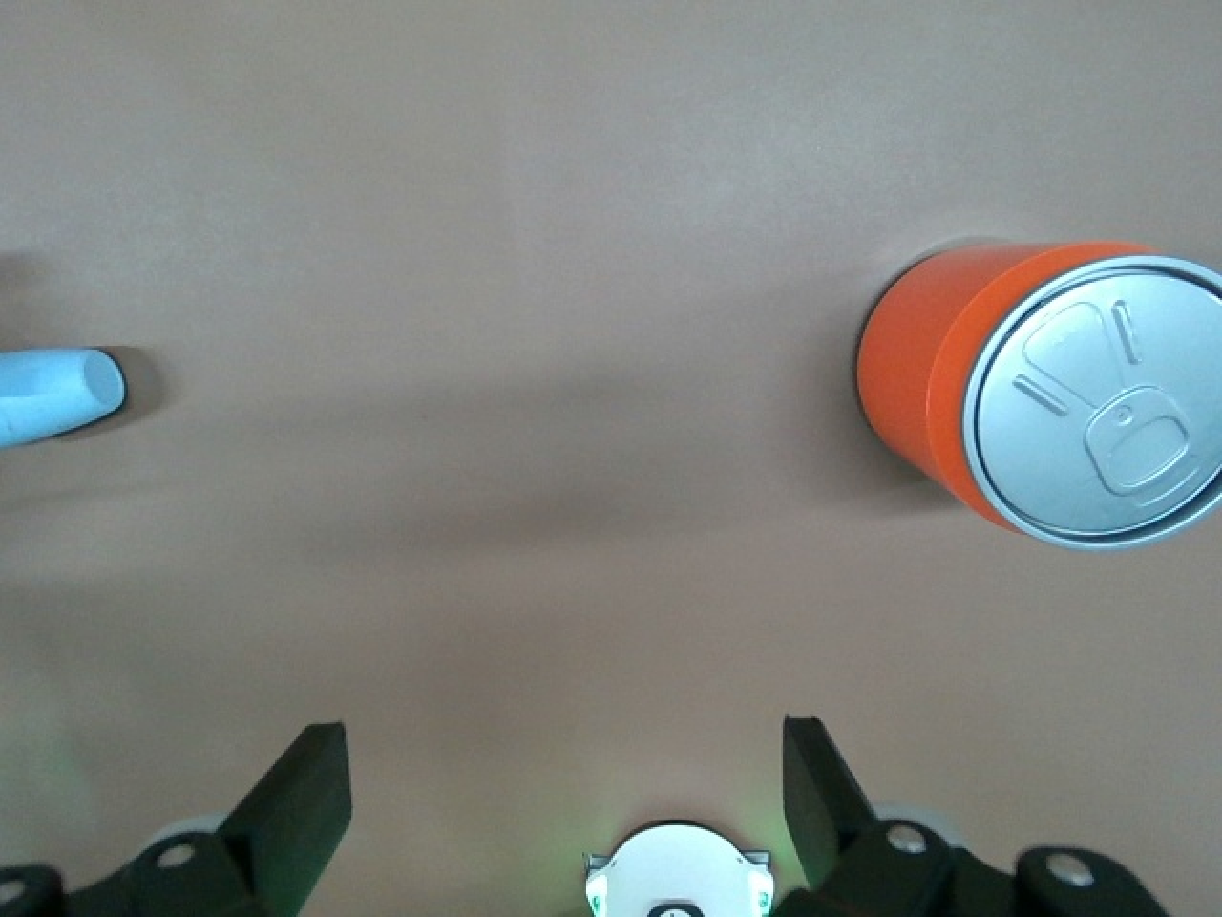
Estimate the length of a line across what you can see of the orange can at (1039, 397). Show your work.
Actual size ≈ 16.6 cm
Opposite edges: (1039, 245), (1039, 537)
Size in pixels = 537 - 245 = 292 px
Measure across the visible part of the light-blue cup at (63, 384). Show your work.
Actual size ≈ 6.9 cm
Opposite edges: (63, 350), (63, 432)
Size in pixels = 432 - 350 = 82 px
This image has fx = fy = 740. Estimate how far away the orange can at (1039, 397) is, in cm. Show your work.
Distance = focal length × actual size / size in pixels = 740 × 16.6 / 292 = 42.1 cm
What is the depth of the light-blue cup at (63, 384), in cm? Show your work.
Distance = focal length × actual size / size in pixels = 740 × 6.9 / 82 = 62.3 cm
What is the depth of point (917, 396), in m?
0.460
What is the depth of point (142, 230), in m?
0.606
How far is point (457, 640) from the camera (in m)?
0.690
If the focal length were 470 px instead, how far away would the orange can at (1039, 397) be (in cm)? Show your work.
Distance = focal length × actual size / size in pixels = 470 × 16.6 / 292 = 26.7 cm
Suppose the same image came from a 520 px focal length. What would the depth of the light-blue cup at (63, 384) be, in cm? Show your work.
Distance = focal length × actual size / size in pixels = 520 × 6.9 / 82 = 43.8 cm
